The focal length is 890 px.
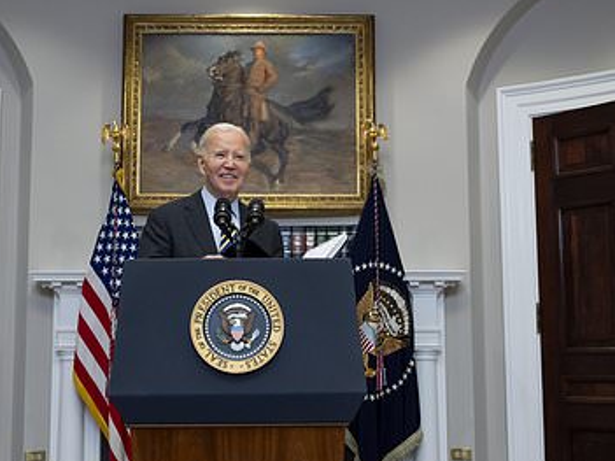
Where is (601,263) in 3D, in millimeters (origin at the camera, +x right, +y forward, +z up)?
(1754, 5453, -202)

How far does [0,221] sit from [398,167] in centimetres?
256

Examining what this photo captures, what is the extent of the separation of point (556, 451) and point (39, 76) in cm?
397

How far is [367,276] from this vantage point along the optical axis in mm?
5171

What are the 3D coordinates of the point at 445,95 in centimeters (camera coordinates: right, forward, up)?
(88, 581, 86)

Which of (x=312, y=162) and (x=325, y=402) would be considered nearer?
(x=325, y=402)

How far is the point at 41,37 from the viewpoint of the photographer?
18.5 feet

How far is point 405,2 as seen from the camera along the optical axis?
5944 millimetres

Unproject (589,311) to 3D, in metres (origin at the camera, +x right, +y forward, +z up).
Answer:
(1.69, 5.46, -0.49)

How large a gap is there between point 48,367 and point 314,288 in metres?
3.42

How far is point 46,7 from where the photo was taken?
5.70 metres

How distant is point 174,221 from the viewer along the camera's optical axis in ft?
10.6

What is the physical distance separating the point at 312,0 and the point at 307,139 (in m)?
0.97

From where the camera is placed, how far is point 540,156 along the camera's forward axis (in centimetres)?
575

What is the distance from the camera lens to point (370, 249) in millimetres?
5222

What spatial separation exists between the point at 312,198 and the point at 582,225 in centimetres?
165

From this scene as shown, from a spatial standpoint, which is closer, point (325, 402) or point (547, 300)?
point (325, 402)

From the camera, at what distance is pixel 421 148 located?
5.80 metres

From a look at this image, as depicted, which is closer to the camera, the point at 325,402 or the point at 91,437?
the point at 325,402

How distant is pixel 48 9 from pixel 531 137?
321cm

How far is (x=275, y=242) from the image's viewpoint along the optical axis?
3.32 meters
